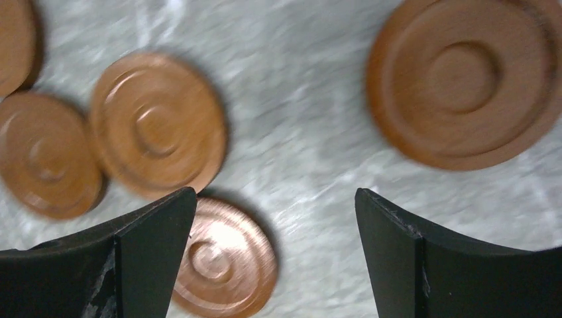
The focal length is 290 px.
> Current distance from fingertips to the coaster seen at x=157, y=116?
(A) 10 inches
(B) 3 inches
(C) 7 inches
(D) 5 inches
(D) 5 inches
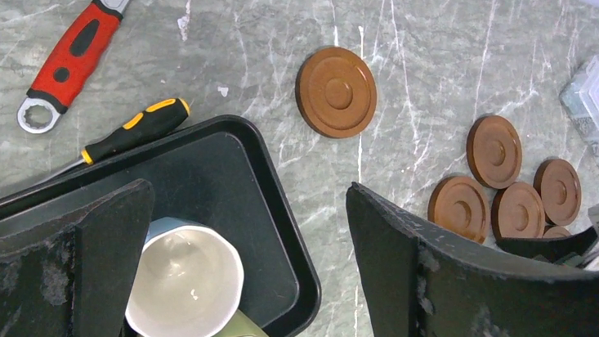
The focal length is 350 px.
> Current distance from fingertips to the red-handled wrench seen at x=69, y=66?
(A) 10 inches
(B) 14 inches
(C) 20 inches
(A) 10 inches
